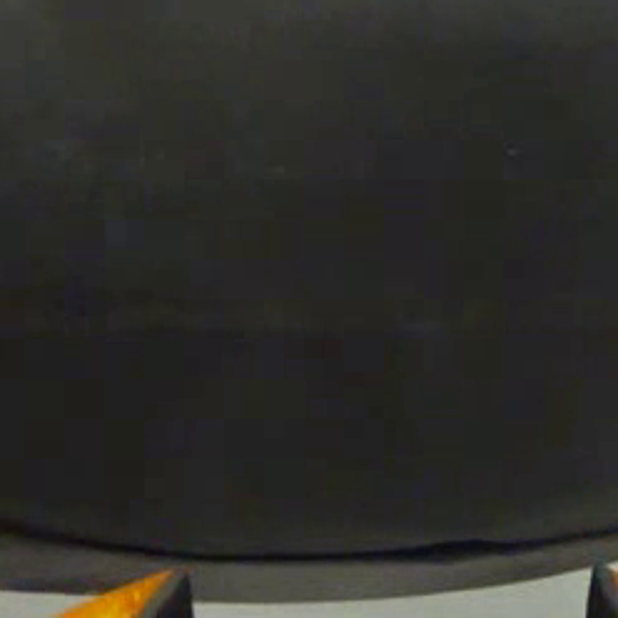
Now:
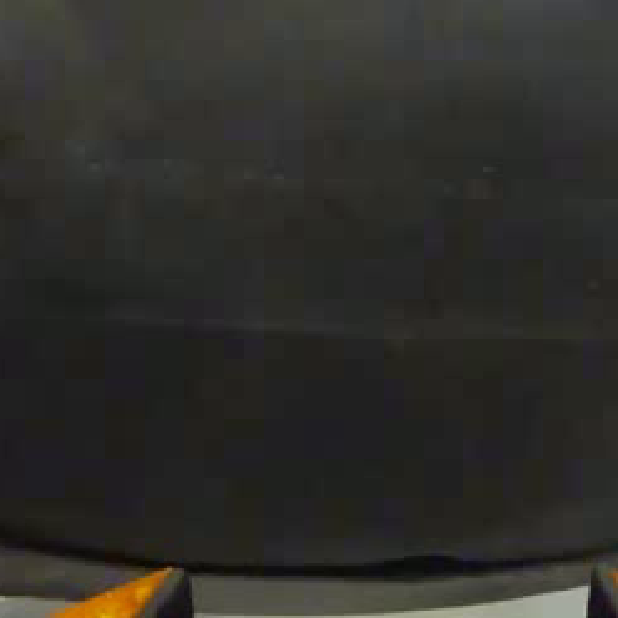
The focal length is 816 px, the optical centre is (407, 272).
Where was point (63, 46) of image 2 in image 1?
[31, 38]
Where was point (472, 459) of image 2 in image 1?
[502, 446]
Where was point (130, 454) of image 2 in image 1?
[146, 452]
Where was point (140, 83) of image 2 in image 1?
[119, 74]
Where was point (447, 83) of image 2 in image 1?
[461, 60]
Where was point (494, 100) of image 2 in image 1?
[515, 78]
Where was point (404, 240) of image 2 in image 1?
[422, 230]
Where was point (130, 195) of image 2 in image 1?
[120, 194]
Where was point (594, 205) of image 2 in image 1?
out of view
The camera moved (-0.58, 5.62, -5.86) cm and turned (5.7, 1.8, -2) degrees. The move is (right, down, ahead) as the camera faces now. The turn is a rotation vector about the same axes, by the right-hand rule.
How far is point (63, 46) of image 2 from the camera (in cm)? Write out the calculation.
Match in image 1: (31, 38)
Lens distortion: too large to triangulate
Depth by eye ~ 58.0 cm
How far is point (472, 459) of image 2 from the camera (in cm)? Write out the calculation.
Match in image 1: (502, 446)
Lens distortion: too large to triangulate
Depth by eye ~ 84.7 cm
